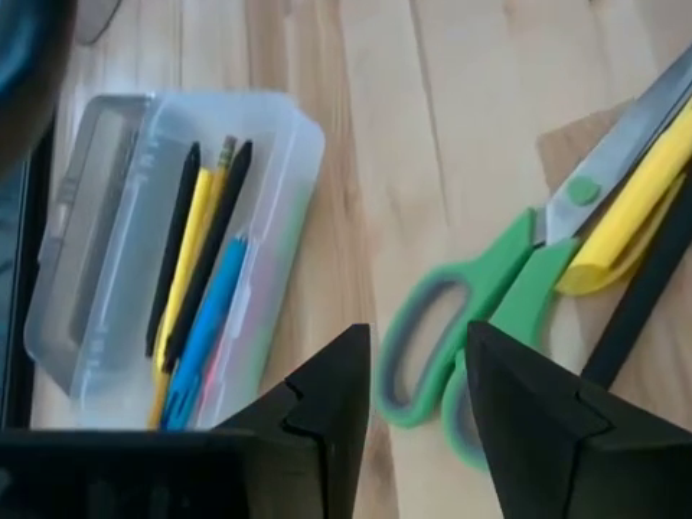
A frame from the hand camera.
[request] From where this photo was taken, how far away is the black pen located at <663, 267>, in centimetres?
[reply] 14.1 centimetres.
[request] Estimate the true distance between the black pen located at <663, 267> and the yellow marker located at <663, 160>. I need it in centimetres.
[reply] 3.5 centimetres.
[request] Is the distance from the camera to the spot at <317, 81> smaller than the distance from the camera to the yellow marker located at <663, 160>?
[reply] No.
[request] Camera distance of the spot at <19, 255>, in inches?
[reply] 19.2 inches.
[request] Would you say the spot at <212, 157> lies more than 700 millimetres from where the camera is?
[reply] No.
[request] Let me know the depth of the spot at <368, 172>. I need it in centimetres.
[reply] 23.5 centimetres.
